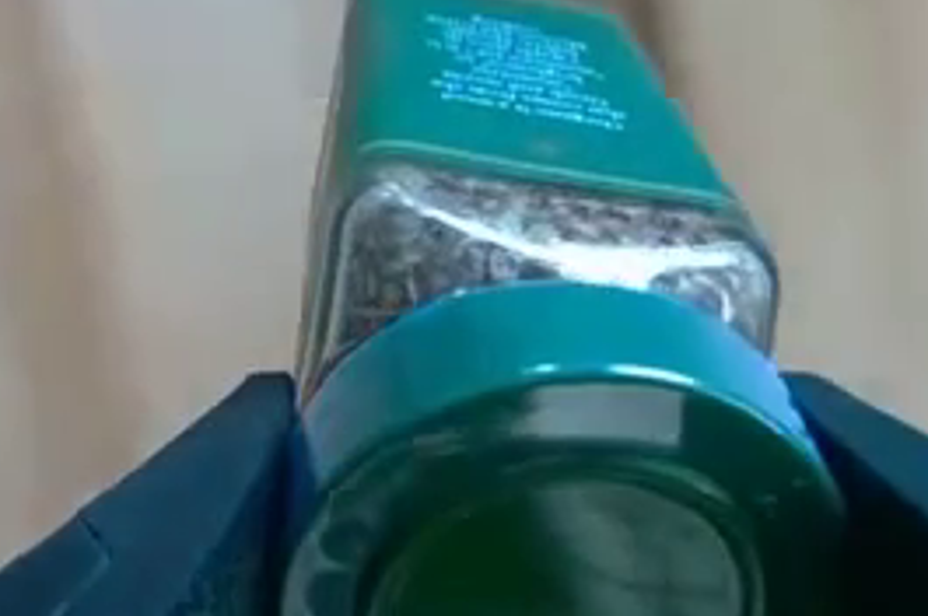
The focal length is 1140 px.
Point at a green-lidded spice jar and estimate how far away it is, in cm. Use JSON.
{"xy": [558, 593], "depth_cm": 8.0}
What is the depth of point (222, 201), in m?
0.31
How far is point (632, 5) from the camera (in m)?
0.32
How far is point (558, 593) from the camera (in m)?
0.08
